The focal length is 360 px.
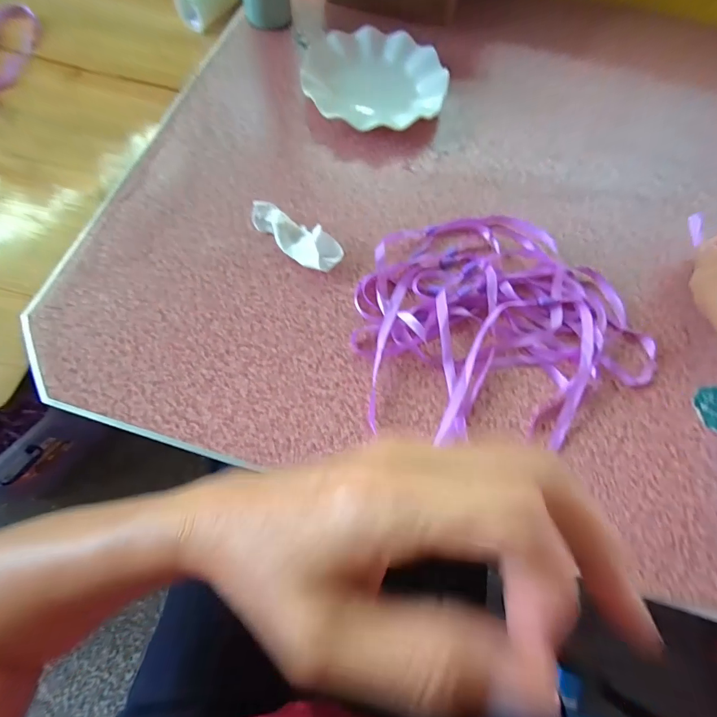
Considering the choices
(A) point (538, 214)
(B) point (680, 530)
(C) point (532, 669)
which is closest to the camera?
(C) point (532, 669)

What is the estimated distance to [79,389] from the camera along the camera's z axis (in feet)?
1.085

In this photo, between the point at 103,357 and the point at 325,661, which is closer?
the point at 325,661

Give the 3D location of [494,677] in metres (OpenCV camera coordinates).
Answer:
(0.036, 0.083, 0.095)

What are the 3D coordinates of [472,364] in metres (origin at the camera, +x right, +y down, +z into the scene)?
(0.107, 0.006, 0.340)

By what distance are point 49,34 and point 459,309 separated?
689 mm

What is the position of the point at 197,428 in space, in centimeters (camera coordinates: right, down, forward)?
(-14.3, 6.2, 32.4)

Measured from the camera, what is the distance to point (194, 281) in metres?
0.376

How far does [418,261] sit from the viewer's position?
39.2cm

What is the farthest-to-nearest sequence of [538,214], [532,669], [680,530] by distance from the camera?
[538,214] → [680,530] → [532,669]

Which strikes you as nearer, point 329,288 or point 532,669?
point 532,669

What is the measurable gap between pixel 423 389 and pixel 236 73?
0.487m

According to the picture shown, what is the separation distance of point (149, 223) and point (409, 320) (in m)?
0.298

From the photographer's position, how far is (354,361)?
354 mm

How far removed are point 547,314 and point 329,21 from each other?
0.545 m

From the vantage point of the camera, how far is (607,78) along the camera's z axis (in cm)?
54.2

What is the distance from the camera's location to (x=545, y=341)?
14.33 inches

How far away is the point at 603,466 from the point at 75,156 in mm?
695

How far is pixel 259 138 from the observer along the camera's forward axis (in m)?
0.452

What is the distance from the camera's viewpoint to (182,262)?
381 mm

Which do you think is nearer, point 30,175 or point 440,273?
point 440,273

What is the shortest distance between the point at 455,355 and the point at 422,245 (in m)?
0.130

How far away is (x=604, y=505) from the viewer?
0.314 meters
